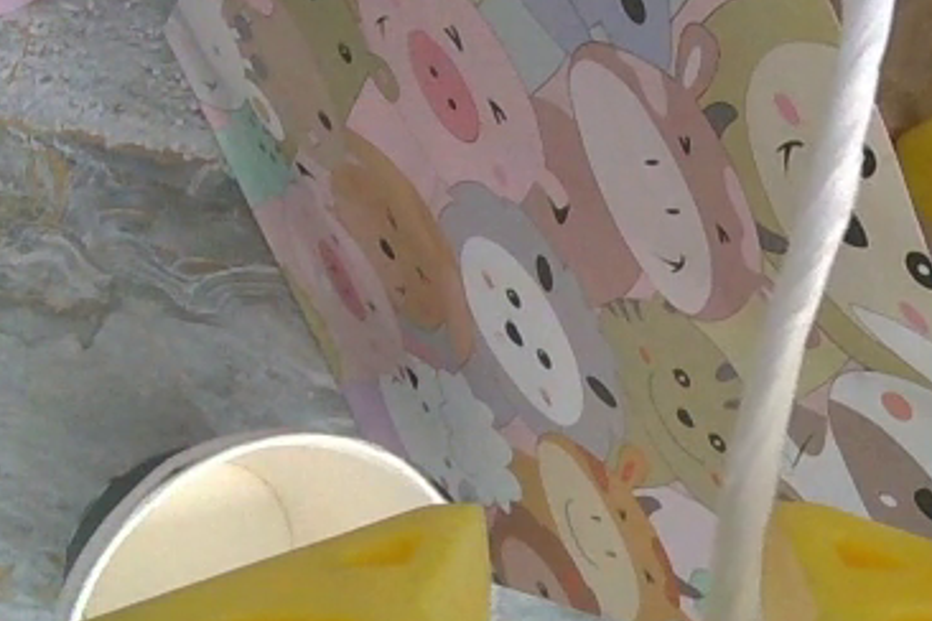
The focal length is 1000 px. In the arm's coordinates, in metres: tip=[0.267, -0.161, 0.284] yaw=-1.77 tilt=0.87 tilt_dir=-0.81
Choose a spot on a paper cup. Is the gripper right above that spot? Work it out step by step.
Paper cup: pixel (222, 505)
Spot straight below the gripper: (151, 458)
Error right in the image ≈ 0.019 m
Error up in the image ≈ -0.013 m
Image right, in the arm's axes = (cos(yaw), sin(yaw)) = (cos(-1.77), sin(-1.77)) = (-0.198, -0.980)
Image up, in the arm's axes = (-sin(yaw), cos(yaw)) = (0.980, -0.198)
Move = error right · image right + error up · image up = 0.019 · (-0.198, -0.980) + (-0.013) · (0.980, -0.198) = (-0.017, -0.016) m
Goal = tip + move = (0.267, -0.161) + (-0.017, -0.016) = (0.250, -0.177) m
Distance to move = √((-0.017)² + (-0.016)²) = 0.023 m
Lined up (within 0.02 m)? 0.023 ≥ 0.02, so no
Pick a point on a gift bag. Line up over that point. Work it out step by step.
Gift bag: pixel (505, 29)
Spot straight below the gripper: (151, 458)
Error right in the image ≈ 0.026 m
Error up in the image ≈ 0.085 m
Image right, in the arm's axes = (cos(yaw), sin(yaw)) = (cos(-1.77), sin(-1.77)) = (-0.198, -0.980)
Image up, in the arm's axes = (-sin(yaw), cos(yaw)) = (0.980, -0.198)
Move = error right · image right + error up · image up = 0.026 · (-0.198, -0.980) + 0.085 · (0.980, -0.198) = (0.078, -0.042) m
Goal = tip + move = (0.267, -0.161) + (0.078, -0.042) = (0.345, -0.203) m
Distance to move = √(0.078² + (-0.042)²) = 0.089 m
Lined up before the move (within 0.02 m)? 0.089 ≥ 0.02, so no
